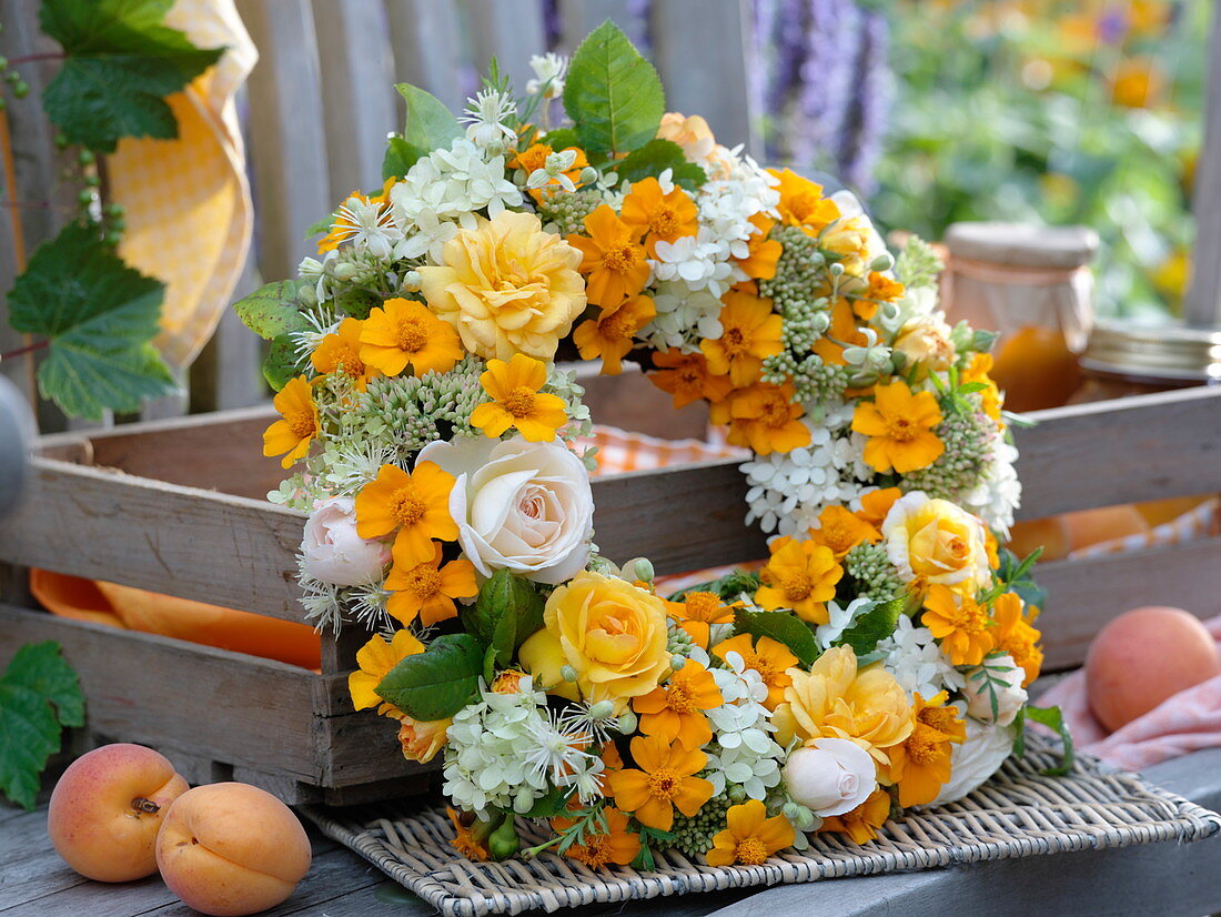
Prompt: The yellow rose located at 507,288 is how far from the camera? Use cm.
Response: 73.4

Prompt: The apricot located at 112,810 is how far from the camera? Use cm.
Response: 76.9

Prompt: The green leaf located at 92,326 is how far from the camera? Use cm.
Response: 95.9

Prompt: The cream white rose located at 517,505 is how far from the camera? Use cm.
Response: 72.0

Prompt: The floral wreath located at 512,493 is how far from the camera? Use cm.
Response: 71.3

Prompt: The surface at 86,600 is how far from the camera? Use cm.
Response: 94.2

